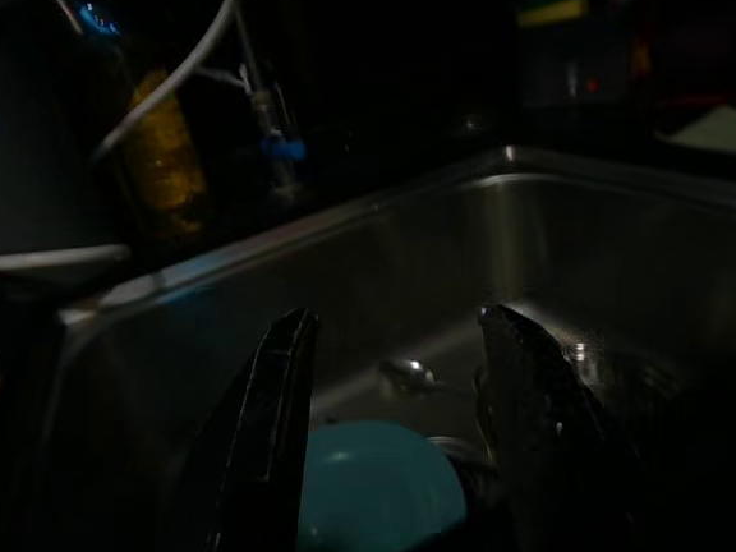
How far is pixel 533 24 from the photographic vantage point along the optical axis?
595 mm

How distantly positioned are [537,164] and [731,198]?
18.9 cm

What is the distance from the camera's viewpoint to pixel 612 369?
0.474 m

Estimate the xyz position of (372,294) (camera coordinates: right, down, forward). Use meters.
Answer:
(0.005, 0.019, 0.545)

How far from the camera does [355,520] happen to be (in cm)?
41.8

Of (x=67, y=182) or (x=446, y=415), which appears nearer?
(x=67, y=182)

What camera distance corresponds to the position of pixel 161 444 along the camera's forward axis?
0.471m

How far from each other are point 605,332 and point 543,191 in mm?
156

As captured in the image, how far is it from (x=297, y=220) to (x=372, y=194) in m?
0.082

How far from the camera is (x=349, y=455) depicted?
46.0 cm

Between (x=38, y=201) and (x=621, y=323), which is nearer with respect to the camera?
(x=38, y=201)

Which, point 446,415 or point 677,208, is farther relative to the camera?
point 446,415

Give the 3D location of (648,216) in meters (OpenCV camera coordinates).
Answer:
(0.243, -0.051, 0.451)

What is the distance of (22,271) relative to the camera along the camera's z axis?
421mm

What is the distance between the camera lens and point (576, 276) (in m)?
0.533

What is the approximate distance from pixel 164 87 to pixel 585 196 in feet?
1.293

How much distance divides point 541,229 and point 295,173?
0.261 m

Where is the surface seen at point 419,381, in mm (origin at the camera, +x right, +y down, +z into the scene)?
(55, 111, 555)

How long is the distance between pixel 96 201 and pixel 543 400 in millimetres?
473

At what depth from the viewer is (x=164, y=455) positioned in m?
0.471

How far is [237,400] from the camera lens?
79 millimetres
